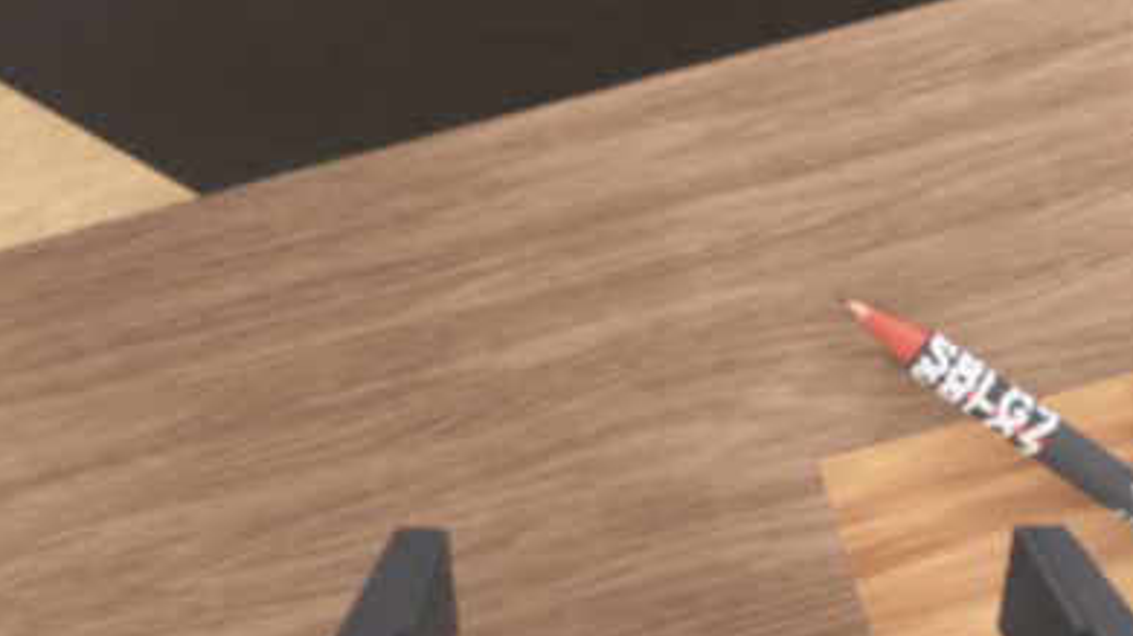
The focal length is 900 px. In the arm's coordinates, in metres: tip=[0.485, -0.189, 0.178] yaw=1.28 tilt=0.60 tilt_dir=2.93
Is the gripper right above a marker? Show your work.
Marker: pixel (1047, 439)
Where the gripper would land, going straight down: (723, 531)
Gap right in the image ≈ 0.106 m
Gap up in the image ≈ 0.030 m
Image right, in the arm's axes = (cos(yaw), sin(yaw)) = (cos(1.28), sin(1.28)) = (0.287, 0.958)
Image up, in the arm's axes = (-sin(yaw), cos(yaw)) = (-0.958, 0.287)
Move = gap right * image right + gap up * image up = 0.106 * (0.287, 0.958) + 0.030 * (-0.958, 0.287) = (0.002, 0.110) m
Target = tip + move = (0.485, -0.189) + (0.002, 0.110) = (0.487, -0.079) m
Length of the move = sqrt(0.002^2 + 0.110^2) = 0.110 m
Lined up (within 0.02 m)? 0.110 >= 0.02, so no
